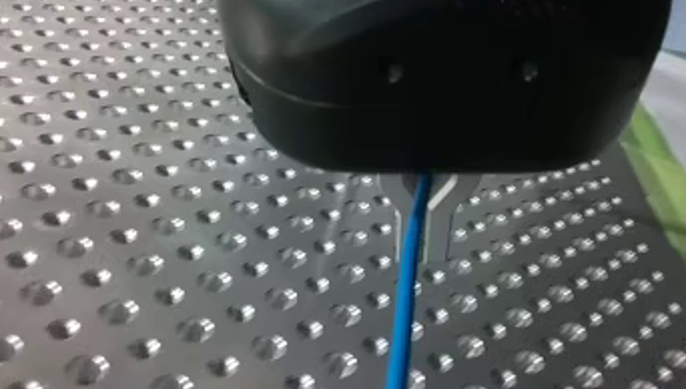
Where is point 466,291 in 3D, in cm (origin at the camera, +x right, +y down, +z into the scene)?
(4.3, 3.4, 20.9)

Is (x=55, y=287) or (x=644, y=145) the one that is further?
(x=644, y=145)

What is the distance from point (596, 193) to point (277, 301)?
19.5cm

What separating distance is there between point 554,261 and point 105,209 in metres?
0.169

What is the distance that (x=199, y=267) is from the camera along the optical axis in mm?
185

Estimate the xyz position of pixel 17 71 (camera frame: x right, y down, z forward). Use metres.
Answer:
(-0.128, -0.049, 0.251)

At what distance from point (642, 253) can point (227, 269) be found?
18.5 centimetres

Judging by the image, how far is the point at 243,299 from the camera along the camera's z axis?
17.8 cm

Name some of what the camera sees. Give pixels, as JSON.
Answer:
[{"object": "blue cable", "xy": [400, 339]}]

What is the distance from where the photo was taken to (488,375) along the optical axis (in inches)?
7.00

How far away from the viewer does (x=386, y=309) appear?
19.0 centimetres

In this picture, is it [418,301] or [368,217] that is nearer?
[418,301]

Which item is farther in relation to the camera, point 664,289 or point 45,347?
point 664,289

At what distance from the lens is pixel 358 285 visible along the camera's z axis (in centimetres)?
19.7

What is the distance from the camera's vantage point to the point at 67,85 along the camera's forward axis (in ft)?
0.829

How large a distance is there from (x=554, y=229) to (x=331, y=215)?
10.2 cm

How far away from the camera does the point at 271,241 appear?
205 millimetres

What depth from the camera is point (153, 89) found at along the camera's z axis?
0.884 ft
